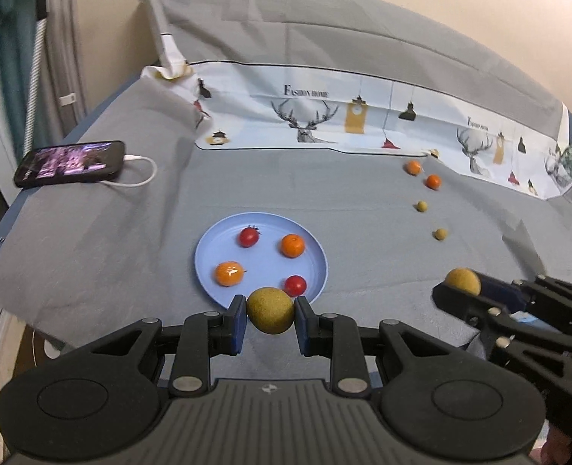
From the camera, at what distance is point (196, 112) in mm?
521

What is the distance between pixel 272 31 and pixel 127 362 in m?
0.771

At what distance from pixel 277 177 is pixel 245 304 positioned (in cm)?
50.3

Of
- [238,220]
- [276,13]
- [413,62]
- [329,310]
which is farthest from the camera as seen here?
[413,62]

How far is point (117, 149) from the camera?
1.051ft

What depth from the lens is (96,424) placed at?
3.7 centimetres

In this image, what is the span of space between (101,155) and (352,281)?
422mm

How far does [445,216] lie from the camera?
60.9 cm

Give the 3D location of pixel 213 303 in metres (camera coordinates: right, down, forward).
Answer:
(-0.100, 0.098, 0.375)

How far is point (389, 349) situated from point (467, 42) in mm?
1023

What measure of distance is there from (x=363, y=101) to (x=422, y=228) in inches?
16.16

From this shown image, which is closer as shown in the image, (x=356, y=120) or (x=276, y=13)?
(x=276, y=13)

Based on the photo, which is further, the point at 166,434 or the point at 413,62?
the point at 413,62

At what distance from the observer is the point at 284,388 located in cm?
5.9

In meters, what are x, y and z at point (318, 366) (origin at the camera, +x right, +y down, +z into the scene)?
(0.045, 0.179, 0.345)

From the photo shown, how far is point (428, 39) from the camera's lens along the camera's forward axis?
2.023 feet

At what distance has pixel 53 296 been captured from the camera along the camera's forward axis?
0.631ft

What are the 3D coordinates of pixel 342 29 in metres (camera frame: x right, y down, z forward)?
(0.160, -0.546, 0.605)

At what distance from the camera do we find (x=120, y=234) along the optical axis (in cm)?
29.9

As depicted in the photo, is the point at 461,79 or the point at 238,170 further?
the point at 461,79

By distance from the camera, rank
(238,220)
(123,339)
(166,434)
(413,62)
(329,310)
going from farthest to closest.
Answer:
(413,62)
(238,220)
(329,310)
(123,339)
(166,434)

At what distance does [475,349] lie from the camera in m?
0.358

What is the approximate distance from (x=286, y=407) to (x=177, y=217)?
45.7 cm
